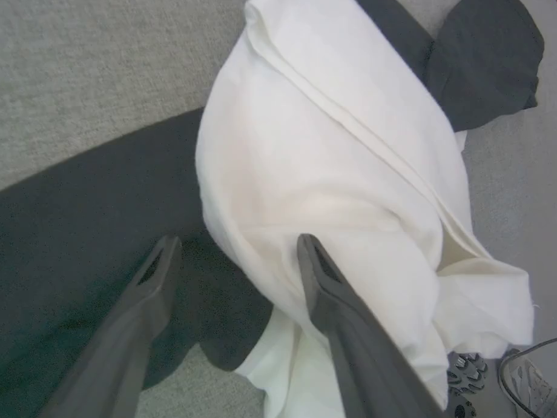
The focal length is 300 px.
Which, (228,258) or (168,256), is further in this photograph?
(228,258)

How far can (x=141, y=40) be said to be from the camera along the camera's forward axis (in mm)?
130

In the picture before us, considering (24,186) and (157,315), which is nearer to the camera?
(157,315)

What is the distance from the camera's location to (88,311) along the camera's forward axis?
0.348 ft

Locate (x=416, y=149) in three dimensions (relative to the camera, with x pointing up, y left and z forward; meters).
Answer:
(0.029, -0.066, 0.150)

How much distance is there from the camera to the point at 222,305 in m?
0.123

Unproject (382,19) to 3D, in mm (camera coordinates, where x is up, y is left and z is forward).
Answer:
(120, -66, 191)

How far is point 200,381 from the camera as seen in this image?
12.4 centimetres

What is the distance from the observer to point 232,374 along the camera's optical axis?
13.1cm

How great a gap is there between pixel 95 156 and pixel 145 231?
0.120 ft

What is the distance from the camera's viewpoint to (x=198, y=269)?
4.73 inches

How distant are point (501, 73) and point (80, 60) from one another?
32.3cm

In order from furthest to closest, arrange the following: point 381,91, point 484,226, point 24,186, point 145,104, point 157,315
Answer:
point 484,226 > point 381,91 > point 145,104 > point 24,186 > point 157,315

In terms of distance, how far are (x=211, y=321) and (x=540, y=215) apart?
0.320 metres

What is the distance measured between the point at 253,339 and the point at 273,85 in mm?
111

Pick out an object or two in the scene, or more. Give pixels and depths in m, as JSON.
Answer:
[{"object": "white cloth", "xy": [336, 140], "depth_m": 0.138}]

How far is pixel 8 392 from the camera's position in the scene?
0.094m

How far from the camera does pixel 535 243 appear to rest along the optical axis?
0.282m
